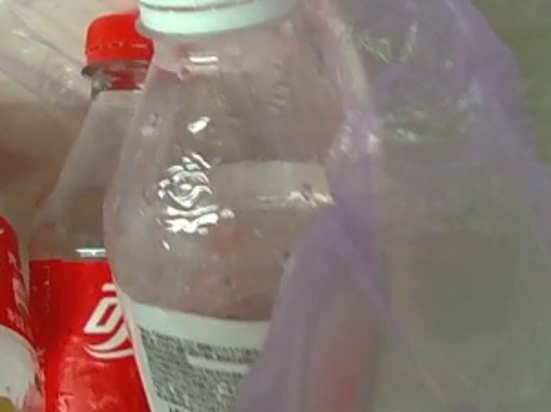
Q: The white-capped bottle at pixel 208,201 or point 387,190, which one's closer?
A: point 387,190
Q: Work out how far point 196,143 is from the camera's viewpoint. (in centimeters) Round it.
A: 14 centimeters
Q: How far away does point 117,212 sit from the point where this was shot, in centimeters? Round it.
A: 16 centimeters
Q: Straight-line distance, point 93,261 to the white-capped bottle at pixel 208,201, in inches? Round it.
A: 3 inches
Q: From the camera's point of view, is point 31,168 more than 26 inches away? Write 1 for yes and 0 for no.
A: 0
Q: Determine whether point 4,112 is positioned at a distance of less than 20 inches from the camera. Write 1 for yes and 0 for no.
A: 1
